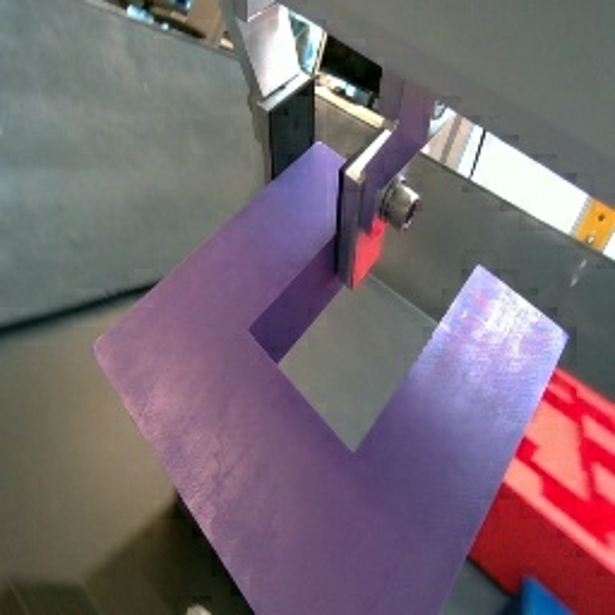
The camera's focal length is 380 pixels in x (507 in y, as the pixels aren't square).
Input: If I'm looking through this camera, how far away is the surface at (270,219) (cm)? Just the number.
Output: 19.2
Input: If I'm looking through this camera, how far away is the surface at (18,356) (cm)? Just the number.
Output: 23.5
Input: If I'm looking through this camera, how far away is the surface at (472,330) (cm)? Just the number.
Output: 16.3
